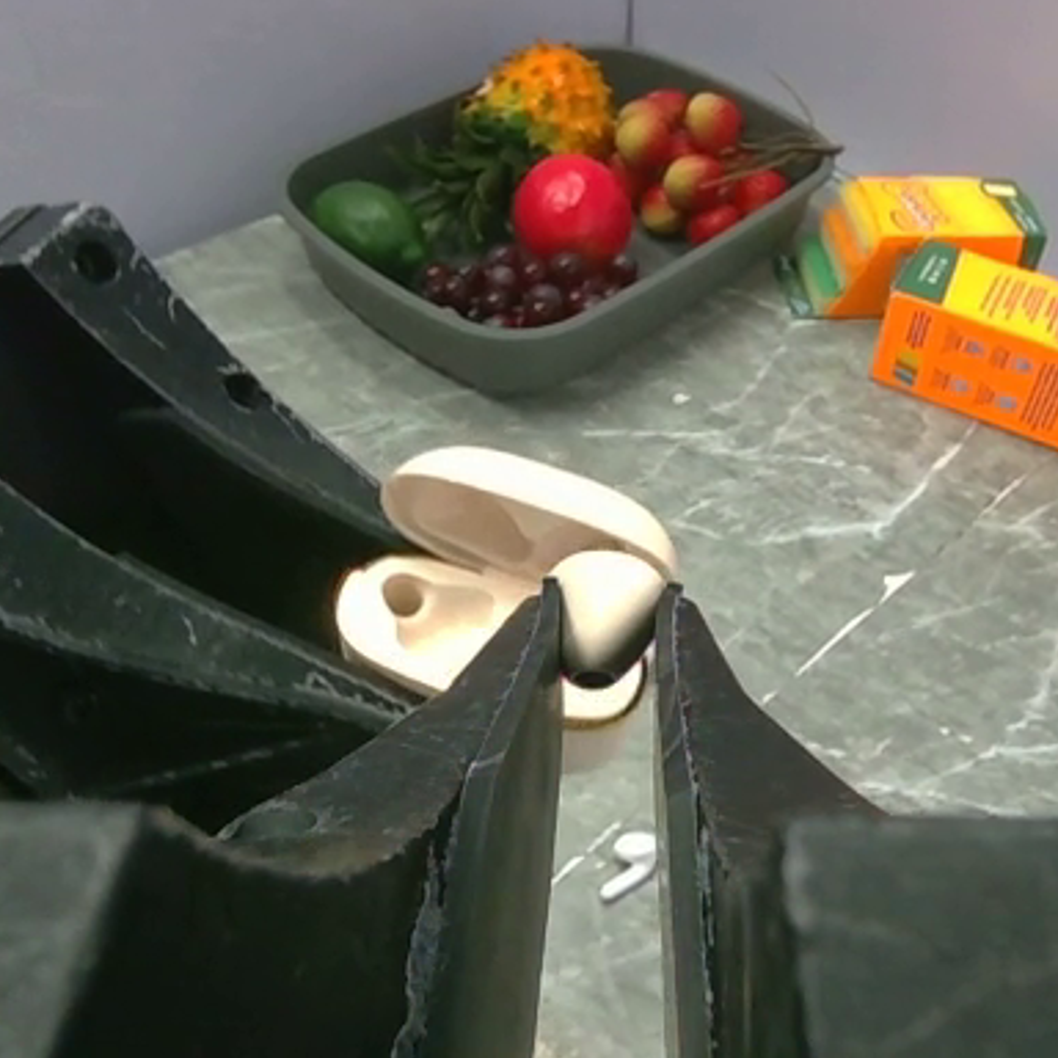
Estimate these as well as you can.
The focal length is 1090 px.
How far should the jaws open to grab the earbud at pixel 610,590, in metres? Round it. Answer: 0.01 m
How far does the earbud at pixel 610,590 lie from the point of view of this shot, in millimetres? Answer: 141 mm
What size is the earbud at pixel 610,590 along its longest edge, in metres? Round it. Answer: 0.02 m
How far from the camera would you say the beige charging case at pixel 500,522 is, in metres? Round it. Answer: 0.18 m
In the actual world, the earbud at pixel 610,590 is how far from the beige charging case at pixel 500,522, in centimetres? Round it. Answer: 5 cm
